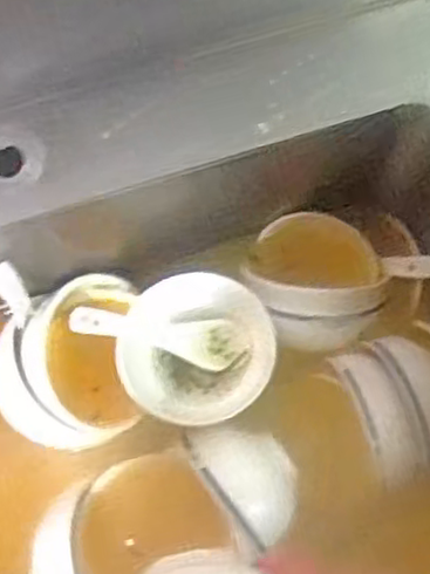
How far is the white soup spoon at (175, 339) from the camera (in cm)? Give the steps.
Edges: (68, 328), (250, 345)
True size across the view ≈ 13.3 cm
Apparent size = √((250 - 68)² + (345 - 328)²) = 183 px
Focal length ≈ 810 px
Depth = focal length · true size / apparent size = 810 · 13.3 / 183 = 58.9 cm
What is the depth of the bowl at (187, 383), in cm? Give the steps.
Edges: (116, 349), (277, 349)
True size across the view ≈ 11.6 cm
Apparent size = 277 - 116 = 161 px
Depth = focal length · true size / apparent size = 810 · 11.6 / 161 = 58.4 cm
